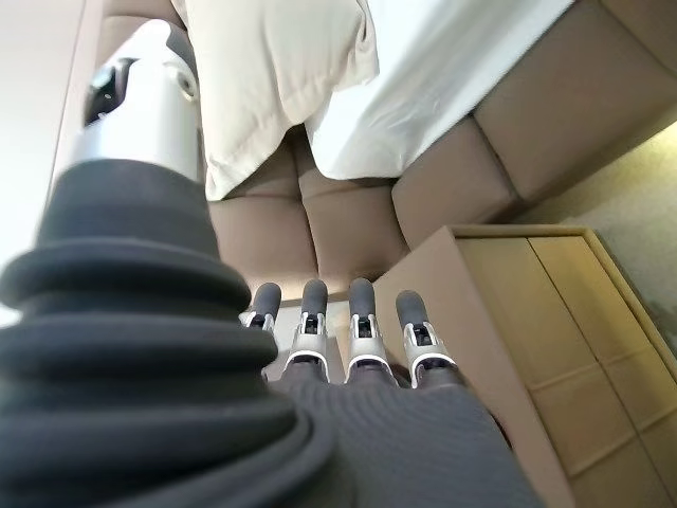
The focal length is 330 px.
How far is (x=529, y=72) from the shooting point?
48.3 centimetres

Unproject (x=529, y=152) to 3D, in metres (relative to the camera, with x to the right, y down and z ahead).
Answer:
(0.310, -0.119, 0.491)

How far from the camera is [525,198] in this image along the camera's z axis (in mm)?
516

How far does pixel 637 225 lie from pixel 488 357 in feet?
1.204

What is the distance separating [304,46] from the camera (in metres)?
0.576

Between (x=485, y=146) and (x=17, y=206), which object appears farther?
(x=17, y=206)

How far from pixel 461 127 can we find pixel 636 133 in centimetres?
23.1

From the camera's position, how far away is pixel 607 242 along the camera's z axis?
0.560 metres

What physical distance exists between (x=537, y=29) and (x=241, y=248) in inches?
22.58

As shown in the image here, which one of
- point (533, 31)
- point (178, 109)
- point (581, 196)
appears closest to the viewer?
point (178, 109)

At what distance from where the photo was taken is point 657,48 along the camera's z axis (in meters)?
0.364

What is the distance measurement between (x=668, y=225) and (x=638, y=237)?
38 millimetres

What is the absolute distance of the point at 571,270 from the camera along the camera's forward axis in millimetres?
472

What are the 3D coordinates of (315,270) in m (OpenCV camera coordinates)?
(-0.001, 0.074, 0.675)

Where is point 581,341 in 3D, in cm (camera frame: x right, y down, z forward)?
(31.2, 12.6, 39.9)

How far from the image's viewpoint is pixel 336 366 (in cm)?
70.3

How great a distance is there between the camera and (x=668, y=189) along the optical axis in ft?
1.629

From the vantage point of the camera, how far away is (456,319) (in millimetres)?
427

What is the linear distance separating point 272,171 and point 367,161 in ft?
0.702

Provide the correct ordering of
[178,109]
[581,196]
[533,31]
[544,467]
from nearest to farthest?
1. [178,109]
2. [544,467]
3. [533,31]
4. [581,196]

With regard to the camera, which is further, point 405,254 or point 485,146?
point 405,254

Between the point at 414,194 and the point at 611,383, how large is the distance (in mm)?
416
